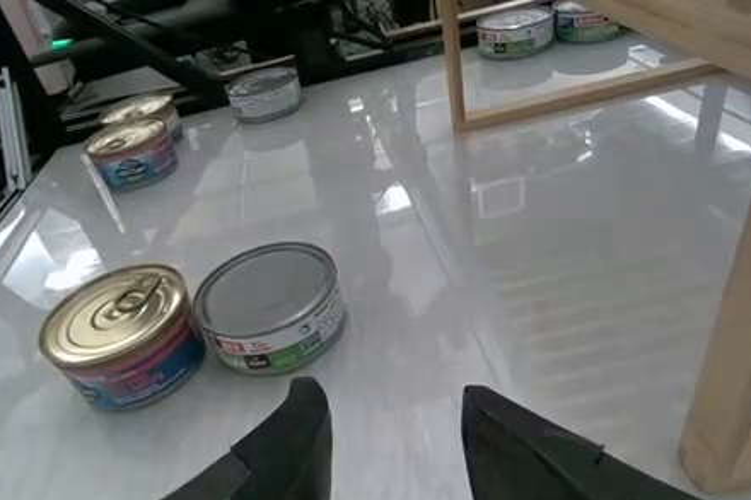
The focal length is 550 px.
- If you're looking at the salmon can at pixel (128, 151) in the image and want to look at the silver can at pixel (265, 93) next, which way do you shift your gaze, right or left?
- Right.
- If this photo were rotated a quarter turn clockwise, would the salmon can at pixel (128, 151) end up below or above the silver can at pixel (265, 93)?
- Above.
